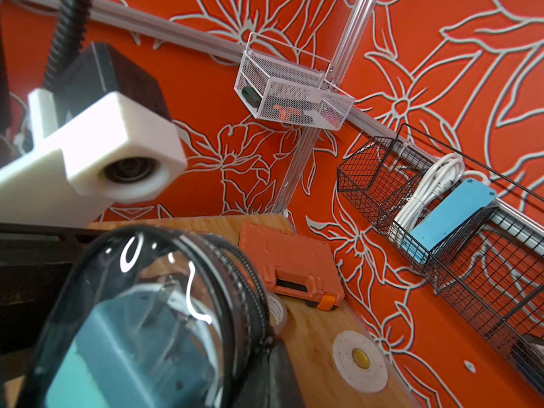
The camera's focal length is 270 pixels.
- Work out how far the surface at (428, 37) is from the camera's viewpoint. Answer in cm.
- 57 cm
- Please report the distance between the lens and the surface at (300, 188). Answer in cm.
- 93 cm
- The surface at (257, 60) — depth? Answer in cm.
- 61 cm
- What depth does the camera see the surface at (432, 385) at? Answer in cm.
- 58 cm
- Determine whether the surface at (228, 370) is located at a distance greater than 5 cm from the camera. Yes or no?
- Yes
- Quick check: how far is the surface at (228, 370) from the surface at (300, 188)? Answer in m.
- 0.86 m
